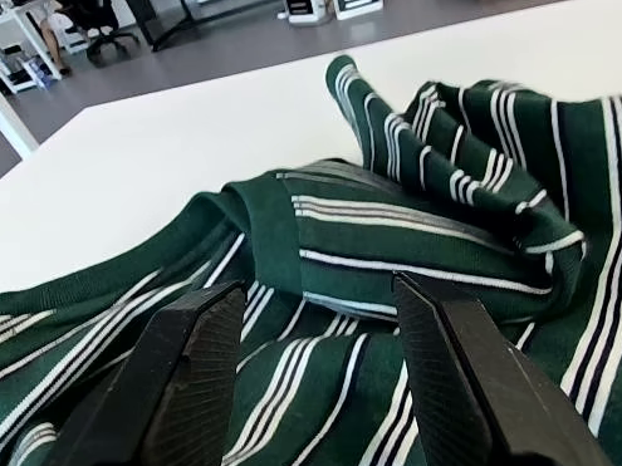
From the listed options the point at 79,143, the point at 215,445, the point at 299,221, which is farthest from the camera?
the point at 79,143

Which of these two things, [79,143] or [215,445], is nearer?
[215,445]

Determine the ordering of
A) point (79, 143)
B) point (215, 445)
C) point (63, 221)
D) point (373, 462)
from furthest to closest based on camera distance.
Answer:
point (79, 143)
point (63, 221)
point (373, 462)
point (215, 445)

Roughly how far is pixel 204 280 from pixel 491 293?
14.7 centimetres

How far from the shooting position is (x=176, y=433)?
0.06 metres

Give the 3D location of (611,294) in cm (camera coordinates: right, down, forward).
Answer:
(11.6, 2.4, 15.1)

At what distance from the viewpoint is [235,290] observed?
0.308 ft

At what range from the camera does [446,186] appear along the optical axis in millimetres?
179

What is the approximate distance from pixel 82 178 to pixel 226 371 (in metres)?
0.41

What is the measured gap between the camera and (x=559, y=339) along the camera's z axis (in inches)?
5.73

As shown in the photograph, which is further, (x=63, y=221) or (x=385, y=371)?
(x=63, y=221)

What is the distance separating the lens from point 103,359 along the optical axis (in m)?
0.19

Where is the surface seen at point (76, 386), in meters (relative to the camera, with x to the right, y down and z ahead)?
(-0.118, 0.077, 0.179)

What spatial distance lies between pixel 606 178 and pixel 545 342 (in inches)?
3.23

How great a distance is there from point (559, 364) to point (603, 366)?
1.3 cm

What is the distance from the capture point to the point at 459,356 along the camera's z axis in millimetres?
62

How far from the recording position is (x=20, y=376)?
18.0 cm

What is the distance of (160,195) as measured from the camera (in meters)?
0.34

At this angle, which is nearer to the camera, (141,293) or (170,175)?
(141,293)

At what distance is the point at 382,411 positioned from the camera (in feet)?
0.45

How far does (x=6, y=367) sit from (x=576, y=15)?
0.50 m

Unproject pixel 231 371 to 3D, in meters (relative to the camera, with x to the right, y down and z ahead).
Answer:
(-0.019, 0.033, 0.086)
